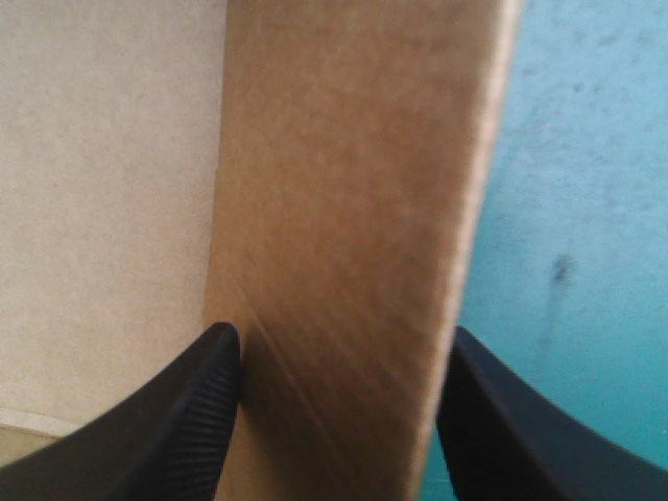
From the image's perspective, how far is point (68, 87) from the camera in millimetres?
168

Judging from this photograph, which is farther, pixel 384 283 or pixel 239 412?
pixel 239 412

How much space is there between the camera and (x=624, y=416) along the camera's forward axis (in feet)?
0.58

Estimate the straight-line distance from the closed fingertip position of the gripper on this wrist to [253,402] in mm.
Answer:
24

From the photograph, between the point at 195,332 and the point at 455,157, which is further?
the point at 195,332

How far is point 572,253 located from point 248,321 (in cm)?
10.6

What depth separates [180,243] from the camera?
177 millimetres

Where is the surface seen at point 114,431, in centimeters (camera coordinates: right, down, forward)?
(-3.1, 3.0, 7.5)

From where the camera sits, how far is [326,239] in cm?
9.6

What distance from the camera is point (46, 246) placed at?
180mm

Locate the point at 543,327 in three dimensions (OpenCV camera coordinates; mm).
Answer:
(70, 34, 173)

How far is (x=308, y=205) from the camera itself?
10.2 centimetres

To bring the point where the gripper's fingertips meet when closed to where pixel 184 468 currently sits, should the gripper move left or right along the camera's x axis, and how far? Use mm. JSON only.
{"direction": "left", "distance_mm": 25}

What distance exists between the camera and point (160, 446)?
7.1 cm

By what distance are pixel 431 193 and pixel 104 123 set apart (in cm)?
13.5

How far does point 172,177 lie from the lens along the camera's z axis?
172mm

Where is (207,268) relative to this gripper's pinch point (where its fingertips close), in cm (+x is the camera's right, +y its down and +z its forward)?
(-4.4, -1.8, 5.5)

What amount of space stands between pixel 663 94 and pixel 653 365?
0.287 ft

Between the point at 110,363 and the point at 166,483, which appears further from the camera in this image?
the point at 110,363

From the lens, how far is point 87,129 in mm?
170

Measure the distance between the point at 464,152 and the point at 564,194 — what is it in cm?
11.1

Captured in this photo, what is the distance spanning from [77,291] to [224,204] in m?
0.07

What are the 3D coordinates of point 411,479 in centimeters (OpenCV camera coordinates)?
(1.2, 3.8, 7.8)

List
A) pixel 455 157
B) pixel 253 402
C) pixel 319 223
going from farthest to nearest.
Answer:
1. pixel 253 402
2. pixel 319 223
3. pixel 455 157

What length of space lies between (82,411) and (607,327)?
188 mm

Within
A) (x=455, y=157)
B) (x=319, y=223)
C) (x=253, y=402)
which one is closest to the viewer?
(x=455, y=157)

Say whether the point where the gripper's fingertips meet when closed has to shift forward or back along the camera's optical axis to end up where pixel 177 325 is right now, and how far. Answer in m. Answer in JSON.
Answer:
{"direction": "forward", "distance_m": 0.061}
